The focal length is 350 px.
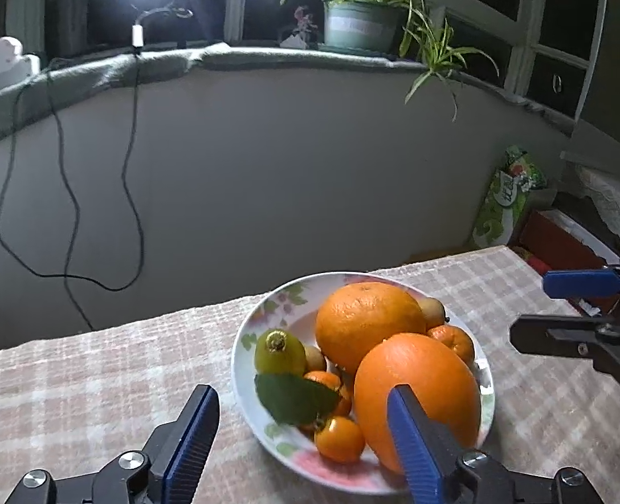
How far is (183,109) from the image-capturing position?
1.429 feet

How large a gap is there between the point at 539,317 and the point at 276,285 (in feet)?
1.962

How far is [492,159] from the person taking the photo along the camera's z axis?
2.537 ft

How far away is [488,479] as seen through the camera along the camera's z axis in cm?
6.1

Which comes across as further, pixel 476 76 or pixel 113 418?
pixel 476 76

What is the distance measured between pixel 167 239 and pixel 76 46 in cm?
95.1

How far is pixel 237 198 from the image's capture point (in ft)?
1.824

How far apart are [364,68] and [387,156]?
7.11 inches

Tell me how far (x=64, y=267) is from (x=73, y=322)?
0.116 meters

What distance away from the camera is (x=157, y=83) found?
1.300 ft

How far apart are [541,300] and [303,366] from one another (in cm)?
31.8

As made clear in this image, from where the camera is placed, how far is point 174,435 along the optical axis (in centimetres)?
8.0

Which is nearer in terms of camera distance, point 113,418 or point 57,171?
point 113,418

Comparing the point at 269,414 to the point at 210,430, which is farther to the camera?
the point at 269,414

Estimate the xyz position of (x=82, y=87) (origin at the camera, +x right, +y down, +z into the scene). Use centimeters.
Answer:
(-28.6, -22.4, 34.6)

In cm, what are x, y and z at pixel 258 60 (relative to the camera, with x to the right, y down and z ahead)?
(-7.0, -27.7, 44.6)

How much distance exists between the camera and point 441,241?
87.1 cm

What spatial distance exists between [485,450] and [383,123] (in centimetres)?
54.4

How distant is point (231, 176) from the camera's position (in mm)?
530

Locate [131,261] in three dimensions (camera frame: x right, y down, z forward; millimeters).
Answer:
(-290, 9, 519)

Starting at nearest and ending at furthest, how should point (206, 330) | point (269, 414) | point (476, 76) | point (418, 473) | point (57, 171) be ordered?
point (418, 473) < point (269, 414) < point (206, 330) < point (57, 171) < point (476, 76)

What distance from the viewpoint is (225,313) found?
282 mm

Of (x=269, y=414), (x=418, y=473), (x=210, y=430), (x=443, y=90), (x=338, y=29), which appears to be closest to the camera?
(x=418, y=473)
